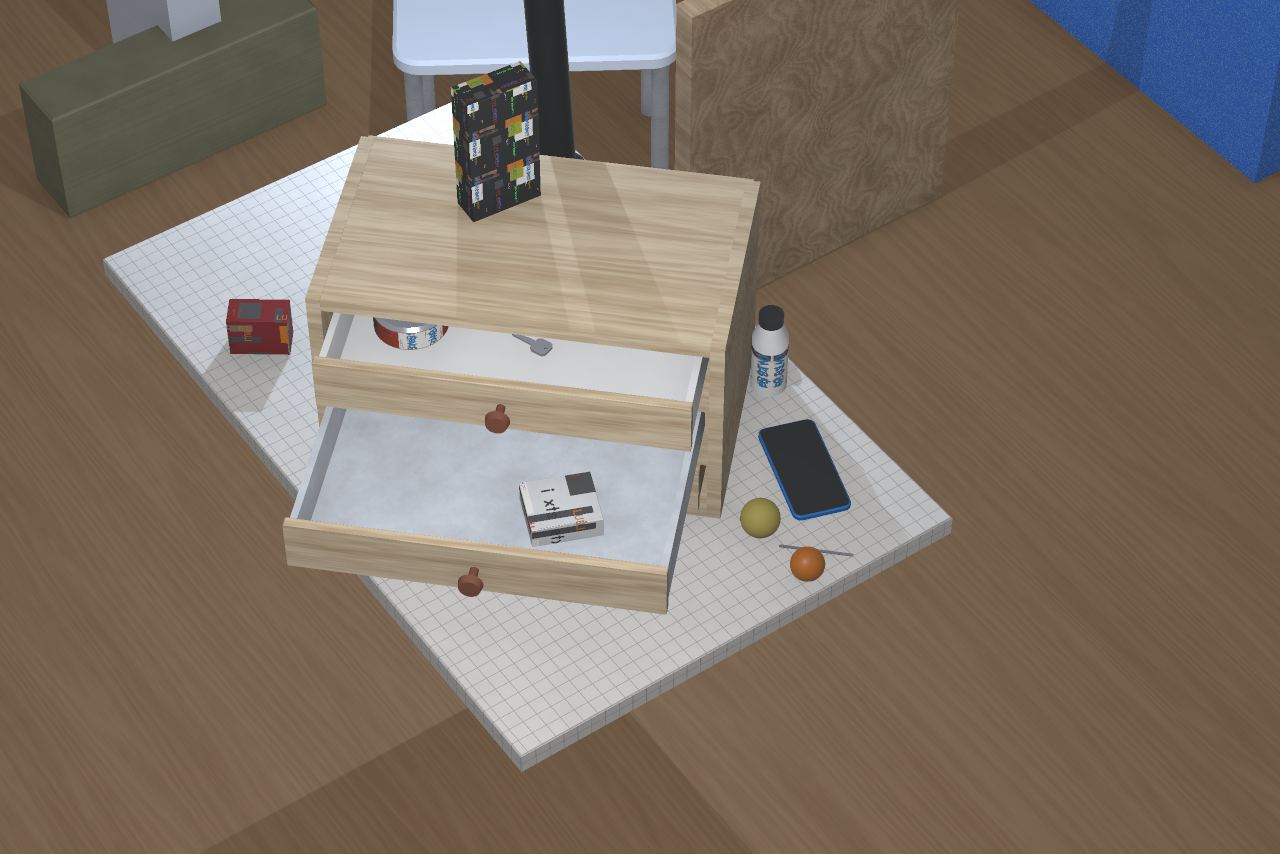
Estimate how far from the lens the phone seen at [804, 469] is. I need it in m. The depth of the phone seen at [804, 469] is 3.59 m.
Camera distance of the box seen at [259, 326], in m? From where the picture was taken, the box seen at [259, 326] is about 3.70 m away.
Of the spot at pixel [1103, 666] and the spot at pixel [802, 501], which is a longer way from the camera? Looking at the spot at pixel [1103, 666] and the spot at pixel [802, 501], the one further back is the spot at pixel [1103, 666].
